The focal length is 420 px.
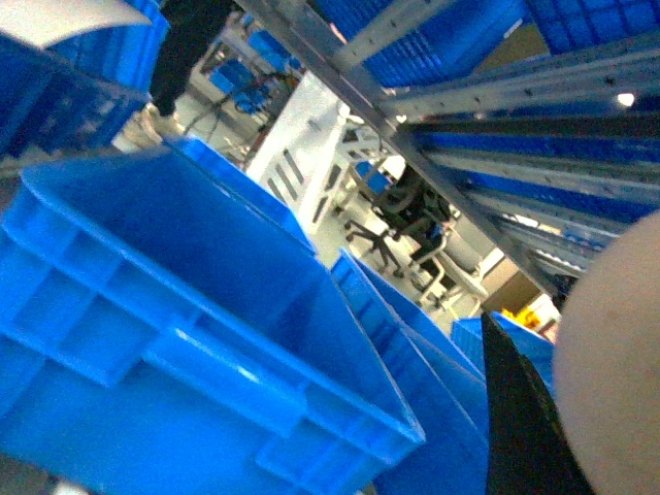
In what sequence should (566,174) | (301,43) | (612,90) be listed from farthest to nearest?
(301,43)
(566,174)
(612,90)

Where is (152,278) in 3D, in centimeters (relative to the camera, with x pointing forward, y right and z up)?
(23.8, -10.7, -1.3)

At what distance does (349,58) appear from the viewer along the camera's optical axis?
2.613ft

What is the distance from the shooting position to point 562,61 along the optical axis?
421 mm

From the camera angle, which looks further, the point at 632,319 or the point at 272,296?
the point at 272,296

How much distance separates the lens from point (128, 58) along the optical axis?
2.381ft

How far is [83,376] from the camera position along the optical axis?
249mm

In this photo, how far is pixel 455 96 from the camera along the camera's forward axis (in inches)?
24.56

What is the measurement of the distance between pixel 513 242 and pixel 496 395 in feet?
3.29

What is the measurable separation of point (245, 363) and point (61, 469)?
149 millimetres

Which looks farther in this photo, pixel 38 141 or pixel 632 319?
pixel 38 141

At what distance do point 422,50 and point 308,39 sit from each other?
1.028 feet

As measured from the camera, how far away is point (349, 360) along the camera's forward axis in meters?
0.45

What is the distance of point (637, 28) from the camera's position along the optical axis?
0.34 m

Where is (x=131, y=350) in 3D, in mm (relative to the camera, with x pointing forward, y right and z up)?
(245, -123, -56)

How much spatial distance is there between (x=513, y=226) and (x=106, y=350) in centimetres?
90.2

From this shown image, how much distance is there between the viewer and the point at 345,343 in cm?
48.3

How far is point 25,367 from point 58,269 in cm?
6.6

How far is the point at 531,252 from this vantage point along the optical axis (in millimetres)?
987

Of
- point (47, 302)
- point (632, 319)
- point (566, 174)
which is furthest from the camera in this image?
point (566, 174)

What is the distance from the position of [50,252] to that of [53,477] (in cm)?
16.1

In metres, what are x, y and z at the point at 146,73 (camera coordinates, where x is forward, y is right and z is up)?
(0.785, -0.366, 0.345)

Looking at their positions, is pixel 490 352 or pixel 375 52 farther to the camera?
pixel 375 52
